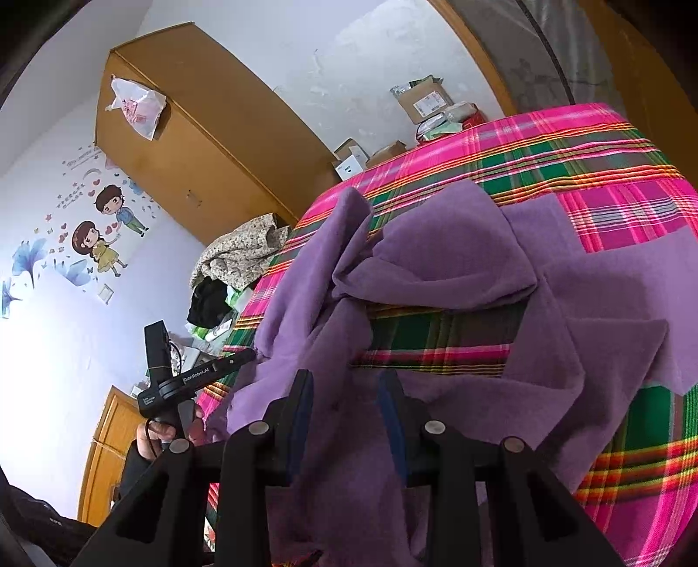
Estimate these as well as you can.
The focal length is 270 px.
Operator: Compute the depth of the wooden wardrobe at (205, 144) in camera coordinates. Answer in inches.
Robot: 34.0
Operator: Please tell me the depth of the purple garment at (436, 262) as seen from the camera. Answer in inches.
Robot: 8.3
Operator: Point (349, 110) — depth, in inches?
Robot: 43.7
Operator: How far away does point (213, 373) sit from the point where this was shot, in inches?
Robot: 11.7
